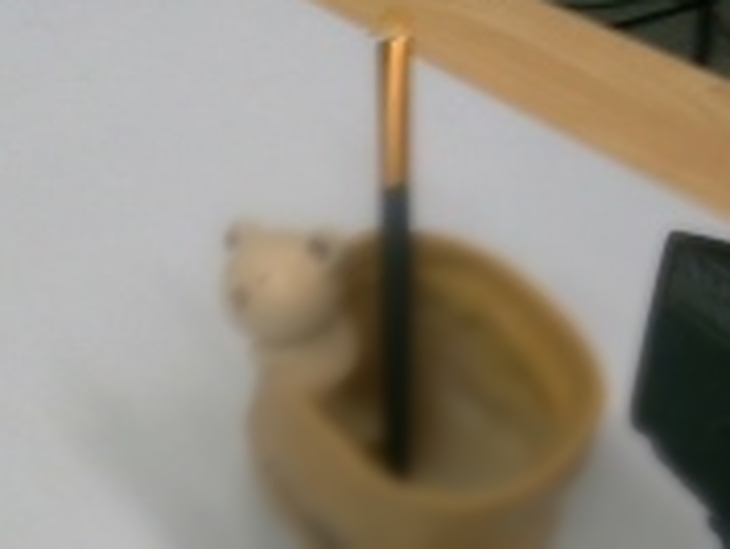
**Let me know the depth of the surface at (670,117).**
40.8 centimeters

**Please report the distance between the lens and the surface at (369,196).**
34.8 centimeters

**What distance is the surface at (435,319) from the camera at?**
25.0 centimeters

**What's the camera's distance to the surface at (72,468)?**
26.9 centimeters

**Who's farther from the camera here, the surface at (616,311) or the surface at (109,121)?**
the surface at (109,121)

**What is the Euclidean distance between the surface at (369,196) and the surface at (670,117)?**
14.5 centimeters

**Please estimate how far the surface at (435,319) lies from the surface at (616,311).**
9.0 centimeters

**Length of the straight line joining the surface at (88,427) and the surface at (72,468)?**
1.5 centimeters

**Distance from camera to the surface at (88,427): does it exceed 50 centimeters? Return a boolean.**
false

